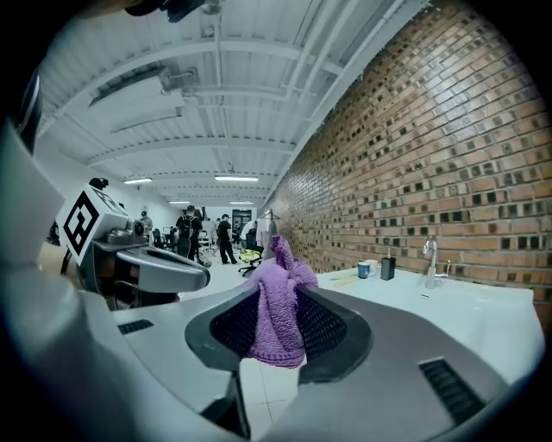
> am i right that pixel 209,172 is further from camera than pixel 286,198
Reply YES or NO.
YES.
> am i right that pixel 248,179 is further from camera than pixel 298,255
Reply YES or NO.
YES.
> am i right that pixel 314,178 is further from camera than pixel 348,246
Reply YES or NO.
YES.
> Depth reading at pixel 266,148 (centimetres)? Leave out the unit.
239
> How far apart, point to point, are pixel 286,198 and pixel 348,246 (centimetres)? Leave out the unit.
201
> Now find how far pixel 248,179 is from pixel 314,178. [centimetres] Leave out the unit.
217
